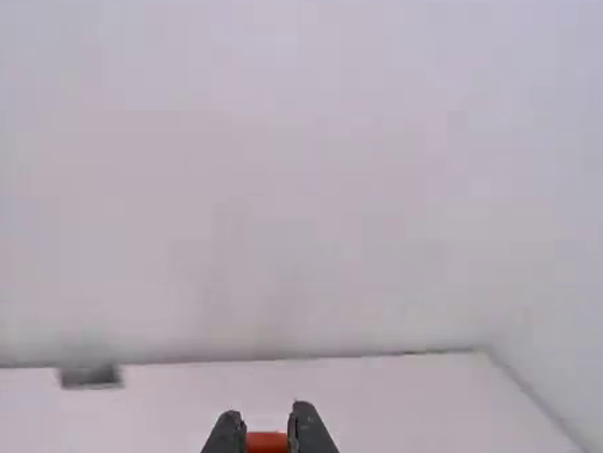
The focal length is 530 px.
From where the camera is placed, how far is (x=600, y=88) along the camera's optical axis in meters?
0.777

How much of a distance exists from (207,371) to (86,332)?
0.155 meters

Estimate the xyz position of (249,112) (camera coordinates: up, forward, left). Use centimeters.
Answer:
(10.6, 48.8, 4.9)

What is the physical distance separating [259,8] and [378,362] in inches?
22.62

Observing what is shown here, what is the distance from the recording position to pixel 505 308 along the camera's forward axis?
1.031 m

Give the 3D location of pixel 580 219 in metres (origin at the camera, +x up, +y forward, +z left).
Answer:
(0.012, 0.981, -0.504)

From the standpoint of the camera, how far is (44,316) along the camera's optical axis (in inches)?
19.30

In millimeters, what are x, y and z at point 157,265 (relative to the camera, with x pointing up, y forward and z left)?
(-40, 530, 148)

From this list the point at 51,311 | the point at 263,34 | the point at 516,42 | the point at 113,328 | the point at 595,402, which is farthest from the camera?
the point at 595,402

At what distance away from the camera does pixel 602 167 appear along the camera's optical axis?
91.3cm

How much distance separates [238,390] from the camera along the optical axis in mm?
615

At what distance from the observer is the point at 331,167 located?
23.01 inches

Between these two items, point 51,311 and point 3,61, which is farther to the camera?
point 51,311

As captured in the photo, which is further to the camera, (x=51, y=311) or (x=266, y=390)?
(x=266, y=390)

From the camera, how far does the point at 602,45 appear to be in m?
0.723

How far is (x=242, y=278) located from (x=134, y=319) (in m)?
0.129

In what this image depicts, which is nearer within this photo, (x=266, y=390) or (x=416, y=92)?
(x=416, y=92)

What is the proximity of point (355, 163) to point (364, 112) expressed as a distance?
6.2cm

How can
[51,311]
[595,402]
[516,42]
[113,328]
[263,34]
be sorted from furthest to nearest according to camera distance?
[595,402], [516,42], [113,328], [51,311], [263,34]

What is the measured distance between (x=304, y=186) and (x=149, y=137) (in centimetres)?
18.9

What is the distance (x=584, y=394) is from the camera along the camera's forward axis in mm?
942

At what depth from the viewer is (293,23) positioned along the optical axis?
46.2 centimetres

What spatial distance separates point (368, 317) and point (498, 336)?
1.345ft
